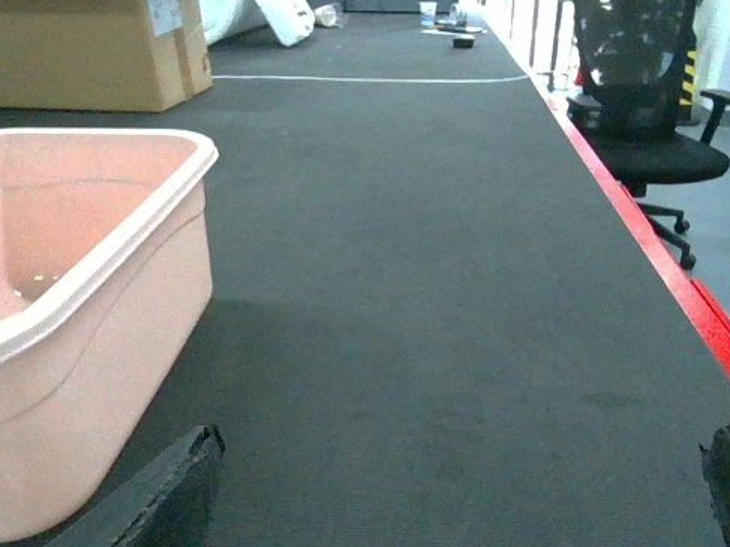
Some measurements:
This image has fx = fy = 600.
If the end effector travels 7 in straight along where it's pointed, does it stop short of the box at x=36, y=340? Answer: Nope
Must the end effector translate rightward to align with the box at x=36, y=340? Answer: Nope
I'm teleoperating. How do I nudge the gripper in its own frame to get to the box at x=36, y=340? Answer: Left 6.7 in; down 2.9 in; forward 5.4 in
